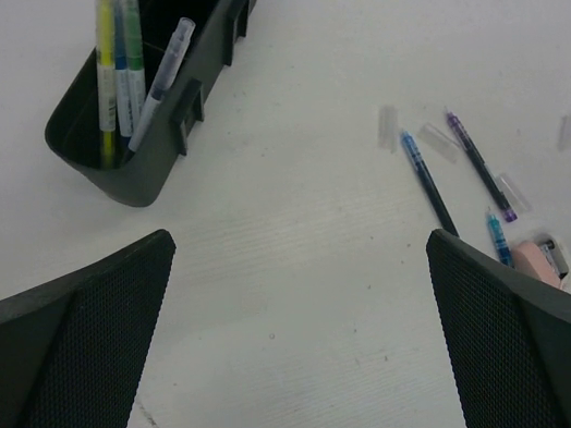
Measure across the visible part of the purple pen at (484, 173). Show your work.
Physical span ≈ 12.0 cm
Opposite edges: (446, 110), (512, 220)
Apparent span = √((512 - 446)² + (220 - 110)²) = 128 px
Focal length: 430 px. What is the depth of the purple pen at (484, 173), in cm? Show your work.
Depth = focal length × physical span / apparent span = 430 × 12.0 / 128 = 40.3 cm
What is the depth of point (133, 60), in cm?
25.6
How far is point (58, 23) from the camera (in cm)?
35.0
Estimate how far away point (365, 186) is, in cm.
36.9
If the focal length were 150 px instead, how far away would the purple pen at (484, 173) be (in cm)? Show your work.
Depth = focal length × physical span / apparent span = 150 × 12.0 / 128 = 14.1 cm
